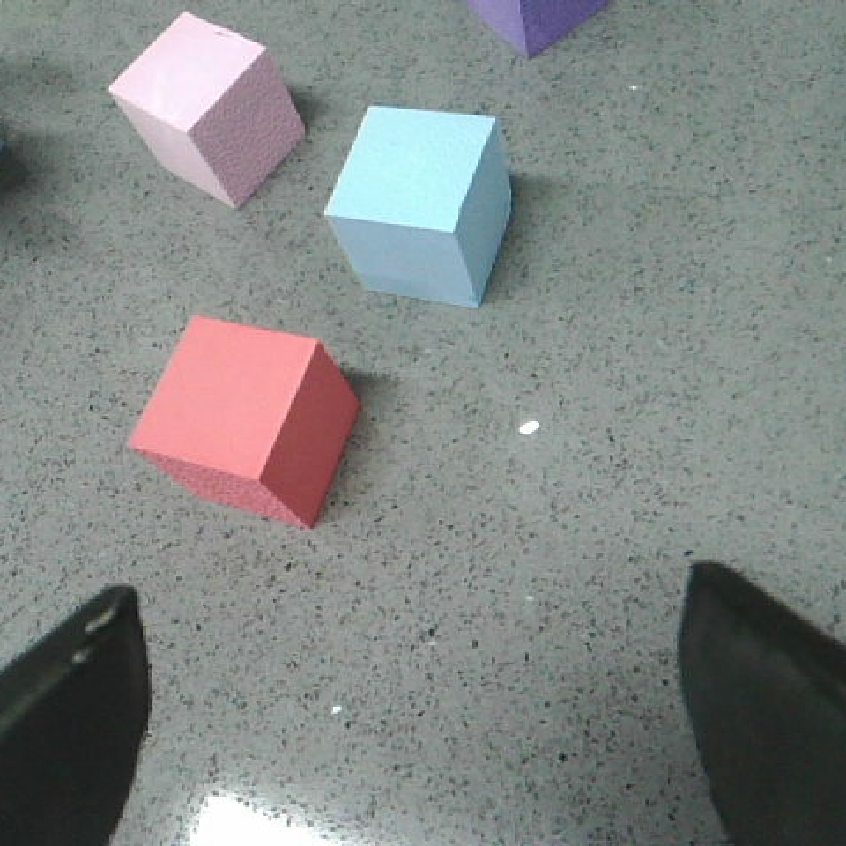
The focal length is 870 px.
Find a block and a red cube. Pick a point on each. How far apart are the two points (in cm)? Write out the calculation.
Block: at (420, 203), depth ≈ 35.7 cm
Red cube: at (247, 418), depth ≈ 33.4 cm
Offset in the image plane ≈ 11.1 cm
Depth offset = 35.7 − 33.4 = 2.3 cm
Distance = √(offset in the image plane² + depth offset²) = √(11.1² + 2.3²) = 11.3 cm
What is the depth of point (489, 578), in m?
0.346
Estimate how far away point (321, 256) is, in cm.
43.7
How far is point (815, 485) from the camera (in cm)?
33.3
